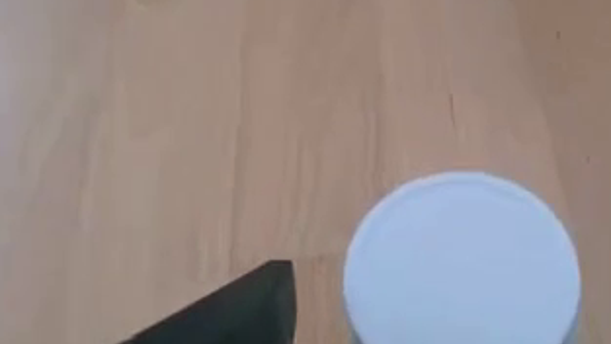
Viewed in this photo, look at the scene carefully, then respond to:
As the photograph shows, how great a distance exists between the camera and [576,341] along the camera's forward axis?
0.477 feet

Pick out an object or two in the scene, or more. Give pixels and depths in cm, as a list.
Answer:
- bottle (463, 313): 8.8 cm

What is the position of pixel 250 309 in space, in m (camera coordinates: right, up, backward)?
(-0.007, -0.018, -0.087)

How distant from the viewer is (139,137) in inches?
8.23

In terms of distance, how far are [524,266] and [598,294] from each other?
76mm

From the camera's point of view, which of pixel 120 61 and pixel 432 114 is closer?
pixel 432 114

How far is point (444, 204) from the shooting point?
9.7 cm

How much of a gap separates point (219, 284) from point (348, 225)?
3.8 cm

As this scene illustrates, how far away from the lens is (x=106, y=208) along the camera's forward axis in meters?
0.20

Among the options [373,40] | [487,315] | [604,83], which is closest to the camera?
[487,315]

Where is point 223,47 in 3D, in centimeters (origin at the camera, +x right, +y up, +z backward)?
(-2.6, 4.1, -22.2)

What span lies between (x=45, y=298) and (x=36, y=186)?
0.04 meters

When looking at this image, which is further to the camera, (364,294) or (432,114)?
(432,114)

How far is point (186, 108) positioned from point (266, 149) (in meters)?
0.03

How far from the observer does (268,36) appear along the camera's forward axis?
221 millimetres

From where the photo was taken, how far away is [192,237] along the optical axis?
18.6 cm

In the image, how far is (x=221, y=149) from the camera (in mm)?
200

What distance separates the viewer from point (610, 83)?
0.596 ft
